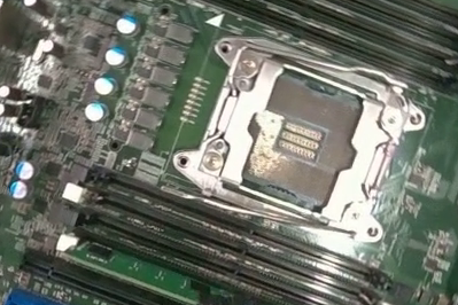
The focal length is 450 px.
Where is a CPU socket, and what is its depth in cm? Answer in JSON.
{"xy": [304, 130], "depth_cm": 20.7}
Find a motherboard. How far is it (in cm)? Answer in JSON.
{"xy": [229, 104], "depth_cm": 20.5}
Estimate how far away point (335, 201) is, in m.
0.206
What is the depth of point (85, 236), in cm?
20.4
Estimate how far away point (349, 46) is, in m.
0.205
